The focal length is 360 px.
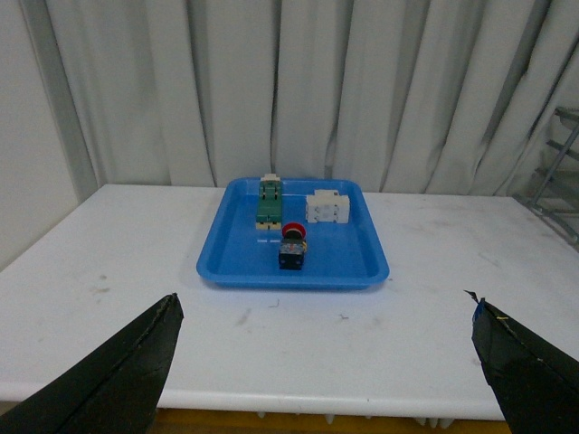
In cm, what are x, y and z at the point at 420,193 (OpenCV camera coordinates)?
(27.6, -6.2, 76.1)

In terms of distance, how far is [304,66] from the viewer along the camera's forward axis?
0.609 meters

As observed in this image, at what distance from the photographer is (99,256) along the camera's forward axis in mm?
553

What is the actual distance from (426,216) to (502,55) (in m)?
0.291

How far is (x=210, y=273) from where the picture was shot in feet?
1.567

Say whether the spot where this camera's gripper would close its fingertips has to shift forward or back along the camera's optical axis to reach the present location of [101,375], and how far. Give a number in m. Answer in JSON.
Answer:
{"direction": "back", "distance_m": 0.034}

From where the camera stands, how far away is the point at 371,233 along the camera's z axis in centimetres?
56.6

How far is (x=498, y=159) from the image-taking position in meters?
0.692

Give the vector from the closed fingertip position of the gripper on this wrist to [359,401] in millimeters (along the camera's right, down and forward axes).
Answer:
(61, 157, 255)

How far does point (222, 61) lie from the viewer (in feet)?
1.982

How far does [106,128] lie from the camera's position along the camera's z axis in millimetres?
690

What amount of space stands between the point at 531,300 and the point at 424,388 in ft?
0.772

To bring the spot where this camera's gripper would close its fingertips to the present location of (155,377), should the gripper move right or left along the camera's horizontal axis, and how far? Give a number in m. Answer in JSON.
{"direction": "left", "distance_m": 0.041}

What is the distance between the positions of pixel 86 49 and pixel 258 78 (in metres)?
0.294

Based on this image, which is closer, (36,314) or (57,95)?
(36,314)

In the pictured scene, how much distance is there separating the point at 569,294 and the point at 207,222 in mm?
564

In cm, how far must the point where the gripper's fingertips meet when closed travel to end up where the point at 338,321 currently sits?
36.4

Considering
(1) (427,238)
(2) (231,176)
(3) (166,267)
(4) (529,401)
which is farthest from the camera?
(2) (231,176)

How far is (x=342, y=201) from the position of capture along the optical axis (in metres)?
0.638

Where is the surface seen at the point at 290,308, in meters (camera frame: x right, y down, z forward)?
(0.002, 0.111, 0.463)

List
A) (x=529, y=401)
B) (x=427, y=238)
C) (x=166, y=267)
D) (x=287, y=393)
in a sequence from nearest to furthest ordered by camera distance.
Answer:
1. (x=529, y=401)
2. (x=287, y=393)
3. (x=166, y=267)
4. (x=427, y=238)

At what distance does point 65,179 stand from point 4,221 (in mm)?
147

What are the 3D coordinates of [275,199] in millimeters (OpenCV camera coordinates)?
(-25, -42, 653)

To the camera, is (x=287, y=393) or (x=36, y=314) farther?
(x=36, y=314)

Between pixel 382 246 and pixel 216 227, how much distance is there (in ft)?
0.879

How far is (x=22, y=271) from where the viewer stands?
20.46 inches
